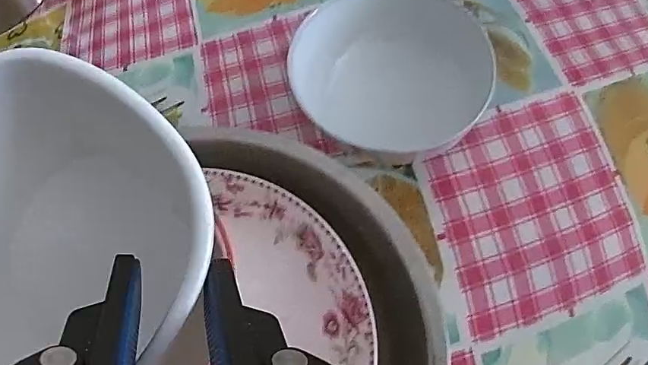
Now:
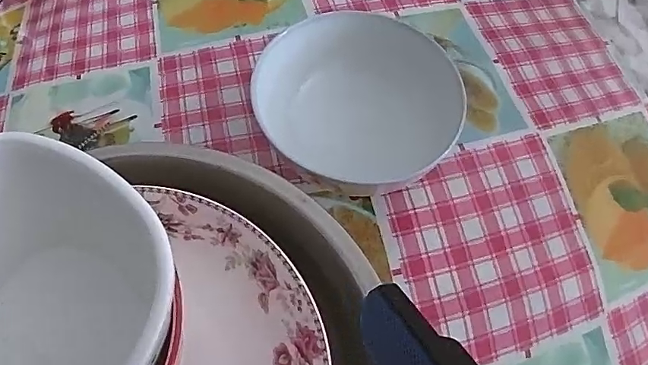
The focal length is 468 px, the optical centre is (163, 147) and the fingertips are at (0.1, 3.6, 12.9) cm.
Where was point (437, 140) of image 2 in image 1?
[471, 103]
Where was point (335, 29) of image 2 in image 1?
[364, 2]
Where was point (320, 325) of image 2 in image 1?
[364, 290]
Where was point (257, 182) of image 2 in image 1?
[297, 158]
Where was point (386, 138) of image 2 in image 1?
[423, 105]
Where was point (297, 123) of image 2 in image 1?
[335, 97]
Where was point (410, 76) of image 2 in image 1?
[441, 43]
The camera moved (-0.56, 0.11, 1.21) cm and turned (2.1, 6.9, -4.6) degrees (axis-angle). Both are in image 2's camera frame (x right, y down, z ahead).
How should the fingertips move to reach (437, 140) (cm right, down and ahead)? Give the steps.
Match in image 1: (471, 103)
Lens distortion: too large to triangulate
Estimated depth: about 20.4 cm
Right of the camera: about 13.6 cm
Down from the camera: about -0.4 cm
From the fingertips = (right, down, depth) - fingertips = (13.6, -0.4, 20.4) - (0.1, 3.6, 12.9) = (13.5, -4.0, 7.5) cm
Between the fingers? no
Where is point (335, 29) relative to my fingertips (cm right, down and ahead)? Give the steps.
Match in image 1: (364, 2)
Lens distortion: too large to triangulate
Estimated depth: about 25.7 cm
Right of the camera: about 10.2 cm
Down from the camera: about -7.0 cm
From the fingertips = (right, down, depth) - fingertips = (10.2, -7.0, 25.7) - (0.1, 3.6, 12.9) = (10.1, -10.6, 12.8) cm
Between the fingers? no
